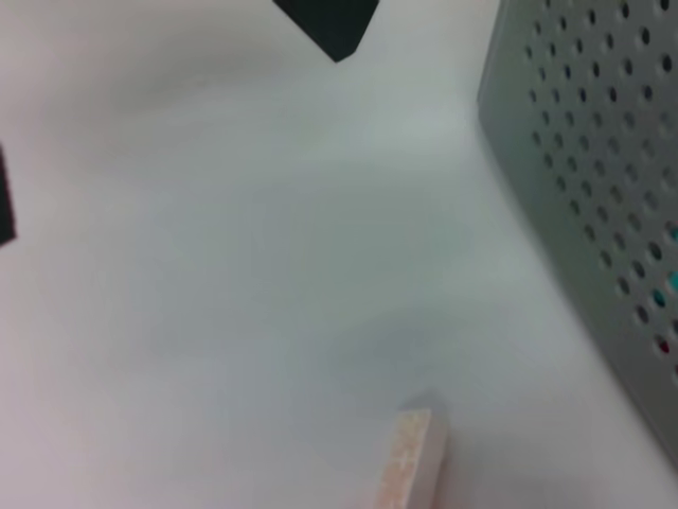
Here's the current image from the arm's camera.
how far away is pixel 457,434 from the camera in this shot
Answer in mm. Roughly 212 mm.
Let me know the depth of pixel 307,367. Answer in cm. Roughly 22.2 cm.
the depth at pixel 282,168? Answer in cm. Roughly 26.6 cm.
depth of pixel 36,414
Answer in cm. Roughly 20.9 cm.
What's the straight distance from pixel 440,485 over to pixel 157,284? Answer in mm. Roughly 121 mm.
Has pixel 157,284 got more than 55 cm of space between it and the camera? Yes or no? No.
